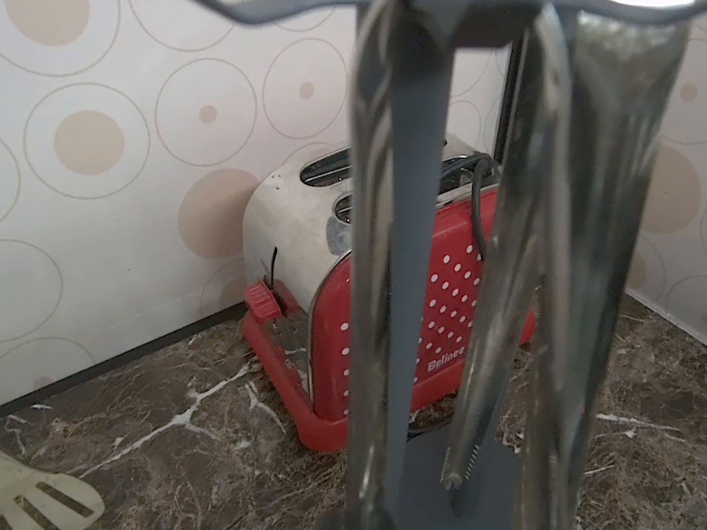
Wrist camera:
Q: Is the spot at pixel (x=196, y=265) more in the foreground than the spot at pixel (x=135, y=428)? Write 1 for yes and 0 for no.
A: 0
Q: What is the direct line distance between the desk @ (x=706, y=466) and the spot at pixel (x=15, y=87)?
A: Straight line: 65.3 cm.
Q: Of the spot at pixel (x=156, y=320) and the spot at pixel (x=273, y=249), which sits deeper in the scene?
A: The spot at pixel (x=156, y=320) lies farther out.
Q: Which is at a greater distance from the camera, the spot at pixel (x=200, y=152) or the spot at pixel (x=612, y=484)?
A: I'd go with the spot at pixel (x=200, y=152).
